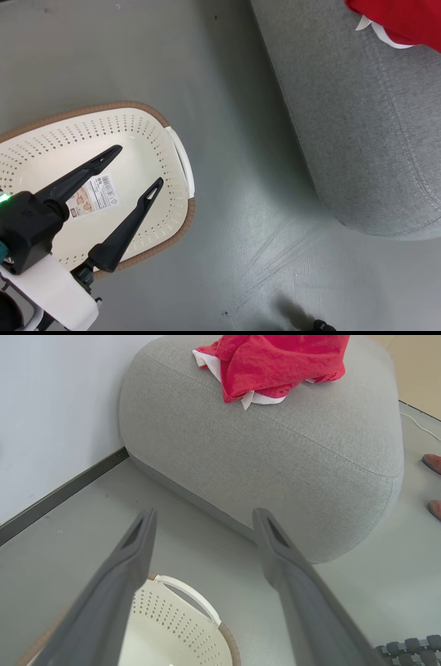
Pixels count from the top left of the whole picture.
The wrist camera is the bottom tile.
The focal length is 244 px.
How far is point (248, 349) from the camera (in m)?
0.361
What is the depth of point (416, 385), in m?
1.562
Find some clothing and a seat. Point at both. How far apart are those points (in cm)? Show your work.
Clothing: at (284, 359), depth ≈ 35.5 cm
Seat: at (264, 458), depth ≈ 40.4 cm
Difference across the image ≈ 14.3 cm
Depth difference = 40.4 - 35.5 = 4.9 cm
Distance = sqrt(difference across the image^2 + depth difference^2) = sqrt(14.3^2 + 4.9^2) = 15.1 cm
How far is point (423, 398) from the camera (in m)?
1.582
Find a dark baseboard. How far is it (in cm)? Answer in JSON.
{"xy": [42, 507], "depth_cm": 52.8}
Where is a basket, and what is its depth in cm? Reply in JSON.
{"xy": [171, 626], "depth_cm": 40.8}
